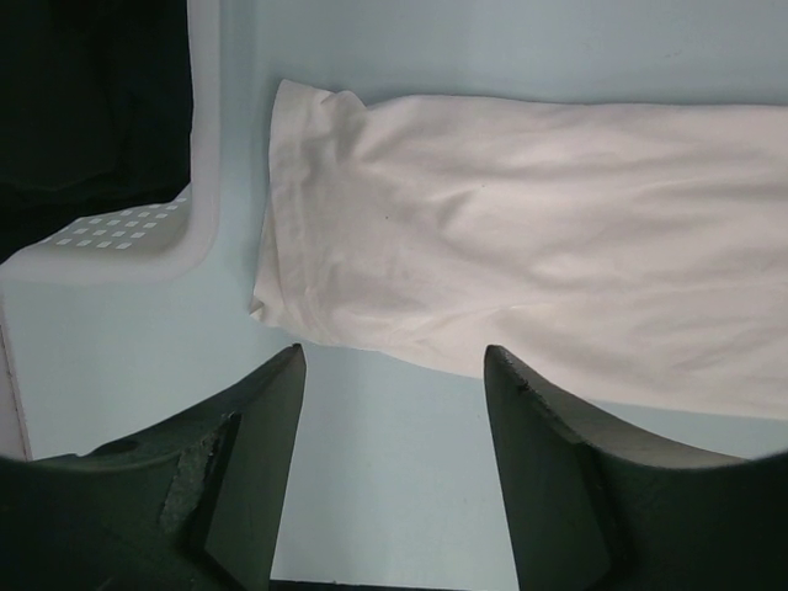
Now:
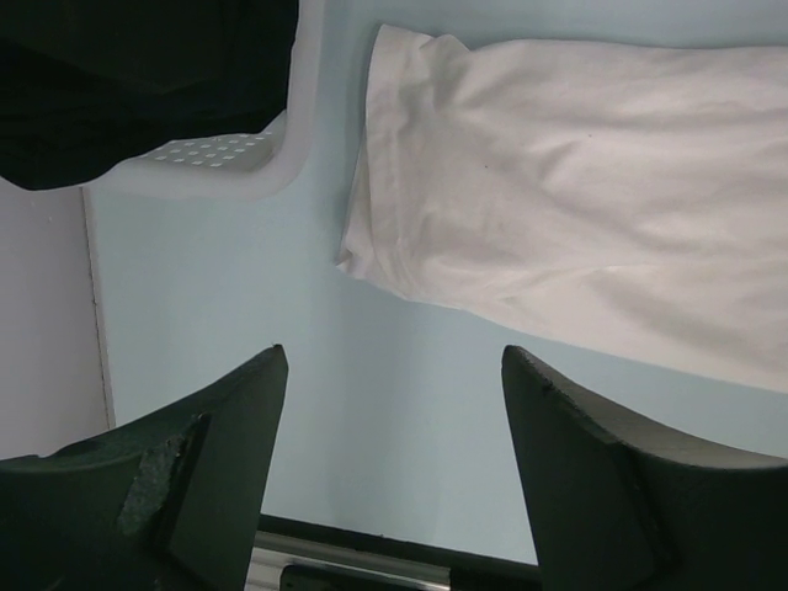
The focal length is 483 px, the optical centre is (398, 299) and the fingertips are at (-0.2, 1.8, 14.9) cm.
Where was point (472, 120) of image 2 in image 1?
[372, 172]
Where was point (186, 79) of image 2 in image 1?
[81, 176]
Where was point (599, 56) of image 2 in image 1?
[487, 110]
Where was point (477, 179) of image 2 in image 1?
[379, 228]
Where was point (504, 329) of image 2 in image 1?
[421, 368]
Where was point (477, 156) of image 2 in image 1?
[378, 207]
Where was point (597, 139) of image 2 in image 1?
[490, 188]
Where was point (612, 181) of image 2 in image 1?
[507, 227]
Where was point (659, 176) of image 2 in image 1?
[549, 221]
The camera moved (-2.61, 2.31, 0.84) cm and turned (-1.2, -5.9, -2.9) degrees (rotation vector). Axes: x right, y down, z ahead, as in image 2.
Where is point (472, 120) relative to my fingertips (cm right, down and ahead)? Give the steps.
Same point in image 1: (372, 172)
Lens distortion: small
Without the rotation = (372, 172) rotated by (1.2, 5.9, 2.9) degrees = (429, 161)
Shift in x = 429 − 472 = -43 px
Pixels from centre = 429 − 398 = 31 px
Depth = (focal length × move right − pixels from centre × move ahead) ÷ shift = (483 × (-2.61) − 31 × 0.84) ÷ (-43) = (-1260.63 − 26.04) ÷ (-43) = -1286.67 ÷ (-43) = 29.9 cm
Right of the camera = (x − centre x) × depth ÷ focal length = (472 − 398) × 29.9 ÷ 483 = 4.6 cm
Down from the camera = (y − centre y) × depth ÷ focal length = (120 − 299) × 29.9 ÷ 483 = -11.1 cm
From the fingertips = (right, down, depth) − fingertips = (4.6, -11.1, 29.9) − (-0.2, 1.8, 14.9) = (4.8, -12.9, 15.0) cm
Between the fingers? no
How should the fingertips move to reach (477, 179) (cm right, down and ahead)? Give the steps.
Same point in image 1: (379, 228)
Lens distortion: small
Without the rotation = (379, 228) rotated by (1.2, 5.9, 2.9) degrees = (433, 218)
Shift in x = 433 − 477 = -44 px
Pixels from centre = 433 − 398 = 35 px
Depth = (focal length × move right − pixels from centre × move ahead) ÷ shift = (483 × (-2.61) − 35 × 0.84) ÷ (-44) = (-1260.63 − 29.4) ÷ (-44) = -1290.03 ÷ (-44) = 29.3 cm
Right of the camera = (x − centre x) × depth ÷ focal length = (477 − 398) × 29.3 ÷ 483 = 4.8 cm
Down from the camera = (y − centre y) × depth ÷ focal length = (179 − 299) × 29.3 ÷ 483 = -7.3 cm
From the fingertips = (right, down, depth) − fingertips = (4.8, -7.3, 29.3) − (-0.2, 1.8, 14.9) = (5.0, -9.1, 14.4) cm
Between the fingers? no
